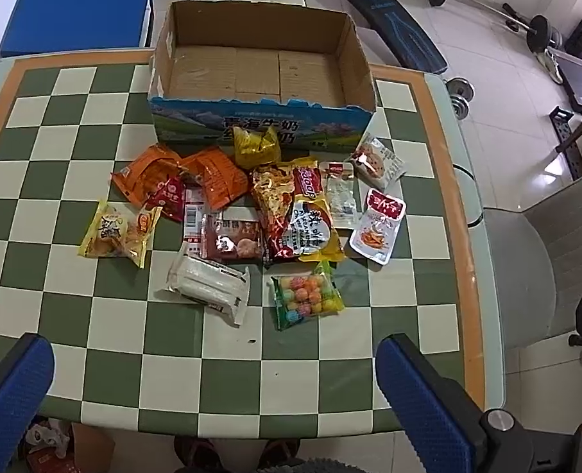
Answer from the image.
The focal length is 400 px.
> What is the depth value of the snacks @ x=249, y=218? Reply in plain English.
Seen from the camera, the snacks @ x=249, y=218 lies at a depth of 56.5 cm.
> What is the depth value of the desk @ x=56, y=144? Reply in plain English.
Seen from the camera, the desk @ x=56, y=144 lies at a depth of 55.5 cm.
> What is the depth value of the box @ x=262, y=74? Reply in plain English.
Seen from the camera, the box @ x=262, y=74 lies at a depth of 67.0 cm.
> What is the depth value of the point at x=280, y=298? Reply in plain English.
Seen from the camera, the point at x=280, y=298 lies at a depth of 51.4 cm.
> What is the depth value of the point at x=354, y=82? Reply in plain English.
Seen from the camera, the point at x=354, y=82 lies at a depth of 63.0 cm.
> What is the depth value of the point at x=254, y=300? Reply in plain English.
Seen from the camera, the point at x=254, y=300 lies at a depth of 52.2 cm.
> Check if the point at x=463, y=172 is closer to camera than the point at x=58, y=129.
no
